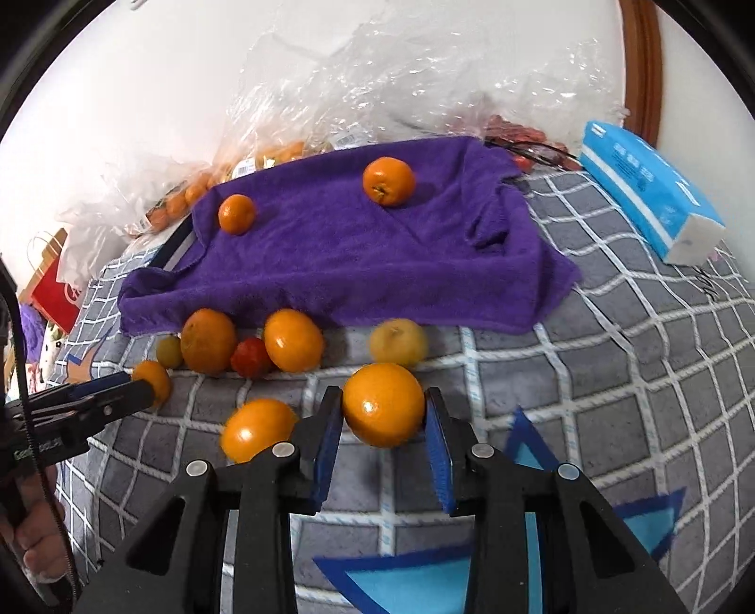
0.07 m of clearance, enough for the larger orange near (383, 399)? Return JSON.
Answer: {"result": true}
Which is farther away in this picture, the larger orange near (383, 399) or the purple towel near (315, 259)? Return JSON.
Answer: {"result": "purple towel"}
